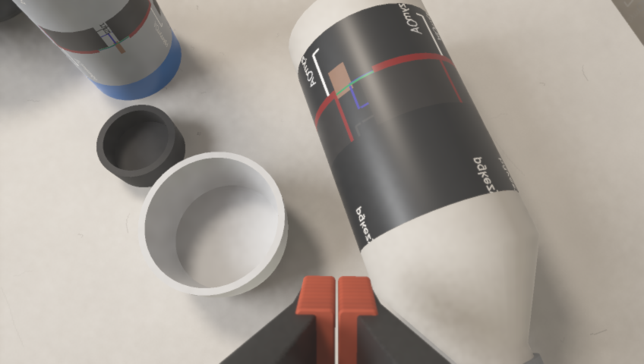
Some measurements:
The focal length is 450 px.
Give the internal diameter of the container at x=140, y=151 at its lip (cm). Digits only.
3.2

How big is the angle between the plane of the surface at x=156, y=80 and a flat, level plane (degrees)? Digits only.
90

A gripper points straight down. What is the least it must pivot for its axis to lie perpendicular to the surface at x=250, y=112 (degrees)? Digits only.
0

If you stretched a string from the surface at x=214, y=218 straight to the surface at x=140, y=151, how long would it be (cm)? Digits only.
5.4

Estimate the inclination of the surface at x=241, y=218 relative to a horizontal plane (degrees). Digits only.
0

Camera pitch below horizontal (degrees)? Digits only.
70

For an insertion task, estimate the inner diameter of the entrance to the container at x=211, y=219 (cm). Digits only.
5.6

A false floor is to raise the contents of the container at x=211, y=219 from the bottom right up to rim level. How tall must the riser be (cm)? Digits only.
2.9

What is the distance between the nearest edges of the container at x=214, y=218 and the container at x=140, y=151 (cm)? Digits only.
1.5

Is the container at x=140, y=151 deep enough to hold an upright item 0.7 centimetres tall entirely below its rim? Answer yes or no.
Yes

